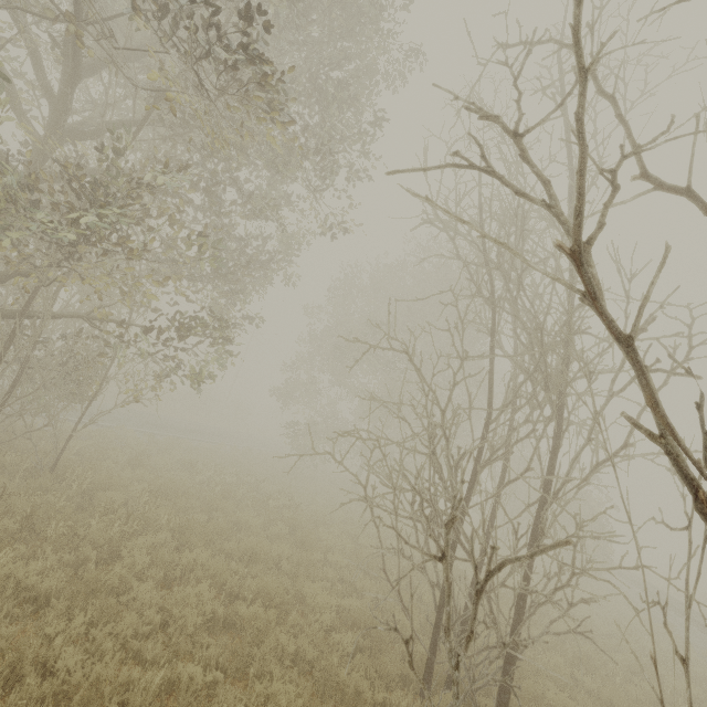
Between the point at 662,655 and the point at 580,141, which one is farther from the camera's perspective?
the point at 662,655

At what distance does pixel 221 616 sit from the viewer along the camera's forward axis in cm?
572

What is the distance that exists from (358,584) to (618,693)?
577cm

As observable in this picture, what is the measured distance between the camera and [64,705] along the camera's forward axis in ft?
12.4

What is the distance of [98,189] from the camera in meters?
5.42

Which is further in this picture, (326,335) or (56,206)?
(326,335)

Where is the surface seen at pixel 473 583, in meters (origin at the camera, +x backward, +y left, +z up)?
(-6.27, -2.13, -4.08)

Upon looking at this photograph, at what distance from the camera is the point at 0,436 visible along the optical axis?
32.1 ft

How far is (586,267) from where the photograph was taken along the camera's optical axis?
1.73m

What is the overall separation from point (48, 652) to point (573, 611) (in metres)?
15.1

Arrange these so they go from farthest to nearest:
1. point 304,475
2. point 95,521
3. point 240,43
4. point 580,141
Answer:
1. point 304,475
2. point 95,521
3. point 240,43
4. point 580,141

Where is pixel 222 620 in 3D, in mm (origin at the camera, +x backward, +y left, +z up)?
(-5719, 2118, -4316)

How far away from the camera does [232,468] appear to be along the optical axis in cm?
1552

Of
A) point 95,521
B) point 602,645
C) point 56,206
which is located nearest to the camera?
point 56,206

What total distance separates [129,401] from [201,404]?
28.8m

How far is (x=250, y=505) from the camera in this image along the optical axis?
1169 centimetres

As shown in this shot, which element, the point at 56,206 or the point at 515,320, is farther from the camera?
the point at 515,320

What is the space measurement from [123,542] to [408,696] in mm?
5507

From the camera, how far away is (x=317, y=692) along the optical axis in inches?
201

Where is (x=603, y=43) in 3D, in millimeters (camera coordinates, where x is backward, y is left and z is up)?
(-1740, -1232, 1525)

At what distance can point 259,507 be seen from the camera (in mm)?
12047

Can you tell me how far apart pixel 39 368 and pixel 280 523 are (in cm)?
754
